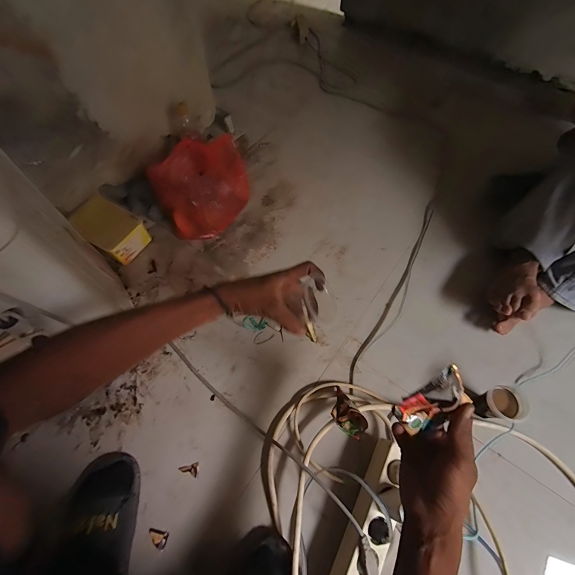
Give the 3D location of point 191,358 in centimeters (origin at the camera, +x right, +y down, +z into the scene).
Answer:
(-20.8, 15.5, 65.0)

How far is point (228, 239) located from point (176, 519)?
0.607 metres

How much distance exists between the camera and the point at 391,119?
1128 mm

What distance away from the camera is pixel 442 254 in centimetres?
78.0

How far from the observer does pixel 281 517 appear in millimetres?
517

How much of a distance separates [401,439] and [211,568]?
1.276 feet

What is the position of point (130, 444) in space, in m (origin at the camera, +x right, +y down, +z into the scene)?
(-0.299, 0.299, 0.573)

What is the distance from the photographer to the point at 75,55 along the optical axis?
0.585m

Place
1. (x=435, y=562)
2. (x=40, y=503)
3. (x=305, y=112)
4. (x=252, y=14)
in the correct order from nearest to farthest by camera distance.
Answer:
(x=435, y=562) → (x=40, y=503) → (x=305, y=112) → (x=252, y=14)

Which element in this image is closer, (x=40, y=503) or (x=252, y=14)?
(x=40, y=503)

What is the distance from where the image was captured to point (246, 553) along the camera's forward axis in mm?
476

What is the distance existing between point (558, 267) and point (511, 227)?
0.422 feet

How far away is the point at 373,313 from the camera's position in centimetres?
69.3

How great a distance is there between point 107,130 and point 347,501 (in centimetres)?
94.4

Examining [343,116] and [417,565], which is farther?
[343,116]

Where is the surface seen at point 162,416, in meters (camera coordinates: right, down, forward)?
(-0.247, 0.257, 0.594)

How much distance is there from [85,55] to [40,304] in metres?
0.520

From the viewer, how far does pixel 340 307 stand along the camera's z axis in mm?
705

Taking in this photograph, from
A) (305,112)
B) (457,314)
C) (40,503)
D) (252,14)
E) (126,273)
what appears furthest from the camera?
(252,14)

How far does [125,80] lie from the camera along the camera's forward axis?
2.235ft

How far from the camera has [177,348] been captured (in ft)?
2.159

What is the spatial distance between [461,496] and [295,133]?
1073 mm

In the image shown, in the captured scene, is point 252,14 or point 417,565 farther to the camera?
point 252,14
